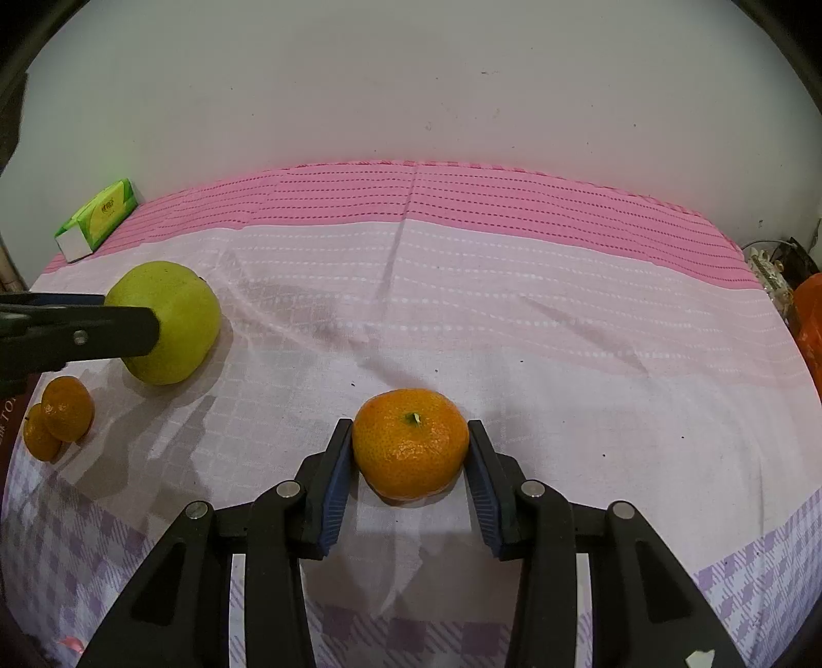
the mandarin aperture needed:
39 millimeters
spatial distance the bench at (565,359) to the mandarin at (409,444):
105 millimeters
